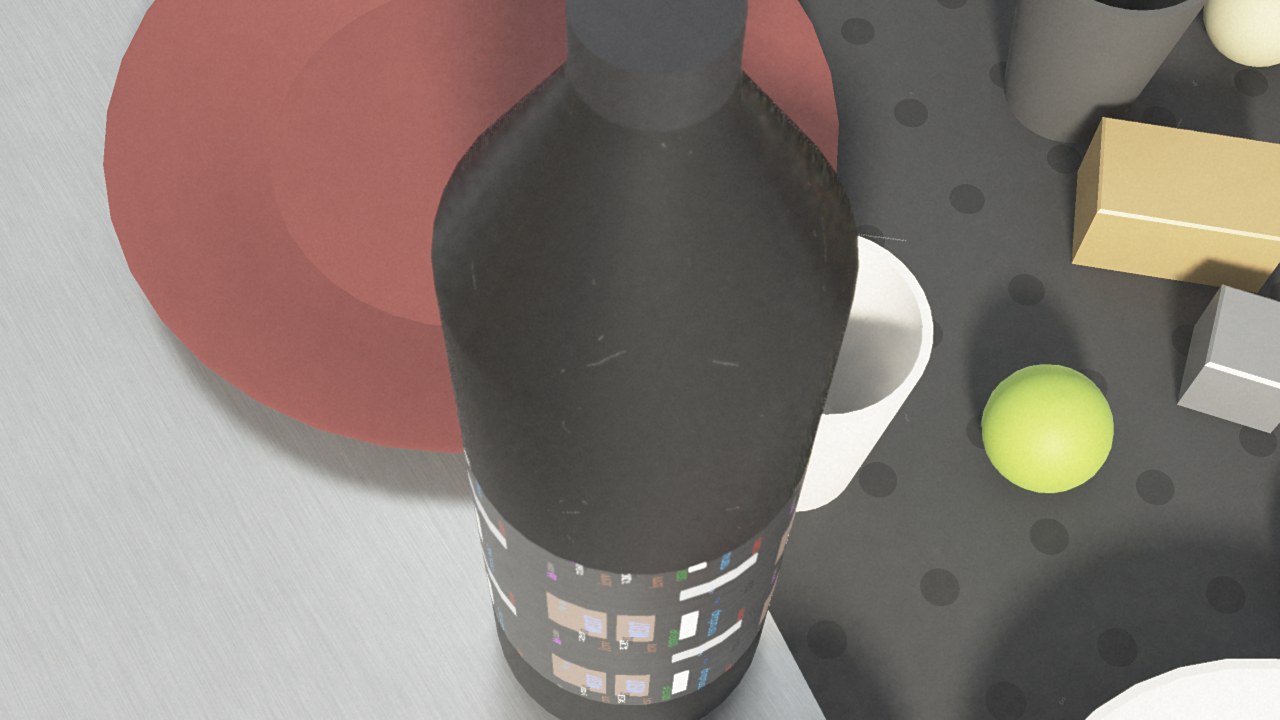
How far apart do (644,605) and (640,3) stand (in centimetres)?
18.4

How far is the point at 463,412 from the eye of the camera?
0.375 meters

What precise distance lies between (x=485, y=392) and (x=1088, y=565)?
0.294 meters

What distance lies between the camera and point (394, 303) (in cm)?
59.9

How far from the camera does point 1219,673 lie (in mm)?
504

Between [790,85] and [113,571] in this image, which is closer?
[113,571]

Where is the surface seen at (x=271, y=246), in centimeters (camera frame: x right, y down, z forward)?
(-13.2, -4.1, 60.6)

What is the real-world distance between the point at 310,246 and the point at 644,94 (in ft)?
1.162

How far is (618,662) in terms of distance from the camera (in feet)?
1.513

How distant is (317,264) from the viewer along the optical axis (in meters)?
0.606

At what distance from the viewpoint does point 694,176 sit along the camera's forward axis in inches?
11.64

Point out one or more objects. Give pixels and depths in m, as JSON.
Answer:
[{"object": "block", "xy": [1178, 205], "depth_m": 0.585}, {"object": "bottle", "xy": [640, 355], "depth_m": 0.316}]

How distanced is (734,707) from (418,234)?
0.671ft

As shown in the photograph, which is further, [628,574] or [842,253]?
[628,574]

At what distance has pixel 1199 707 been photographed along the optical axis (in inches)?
20.19

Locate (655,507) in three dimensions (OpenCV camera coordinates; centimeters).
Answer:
(0.3, 3.1, 35.9)

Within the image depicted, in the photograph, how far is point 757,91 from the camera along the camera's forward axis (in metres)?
0.313

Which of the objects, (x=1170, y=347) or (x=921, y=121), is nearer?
(x=1170, y=347)
